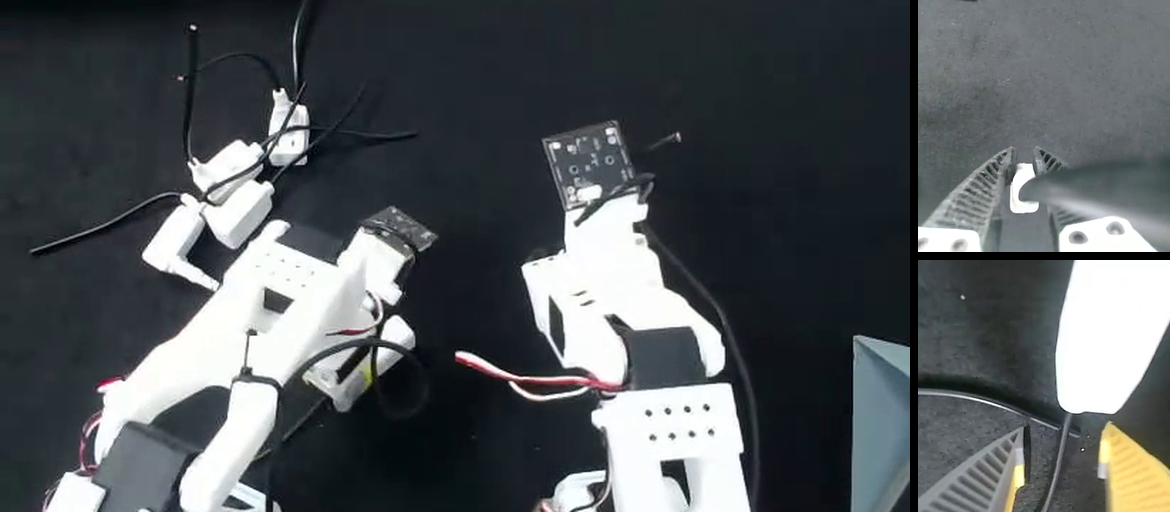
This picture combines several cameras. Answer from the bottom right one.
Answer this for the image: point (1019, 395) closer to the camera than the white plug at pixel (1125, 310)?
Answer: No
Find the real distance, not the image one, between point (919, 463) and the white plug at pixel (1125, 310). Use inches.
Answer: ~4.1 in
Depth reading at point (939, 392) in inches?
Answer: ~4.9 in
